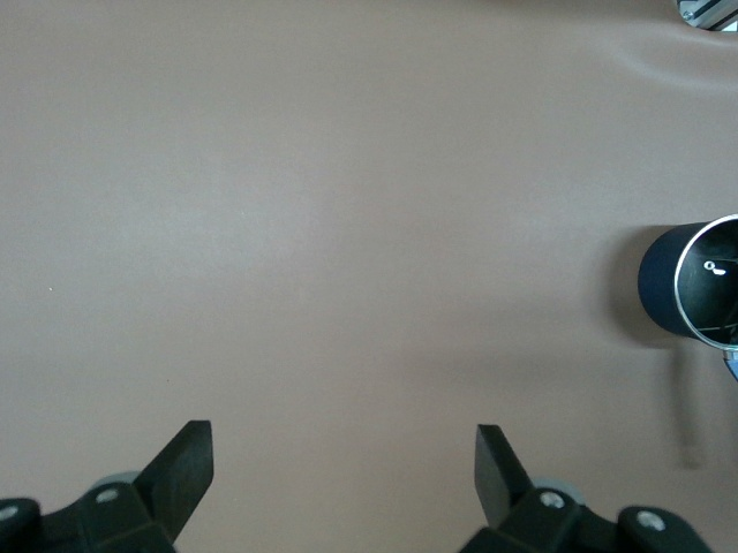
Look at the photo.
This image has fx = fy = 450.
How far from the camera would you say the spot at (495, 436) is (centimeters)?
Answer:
roughly 14.0 centimeters
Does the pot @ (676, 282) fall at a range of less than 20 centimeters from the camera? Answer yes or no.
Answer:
no
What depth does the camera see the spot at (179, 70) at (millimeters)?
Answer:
roughly 611 millimeters
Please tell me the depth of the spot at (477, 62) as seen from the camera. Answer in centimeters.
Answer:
roughly 61.7 centimeters
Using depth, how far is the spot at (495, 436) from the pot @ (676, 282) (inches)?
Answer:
roughly 20.8 inches
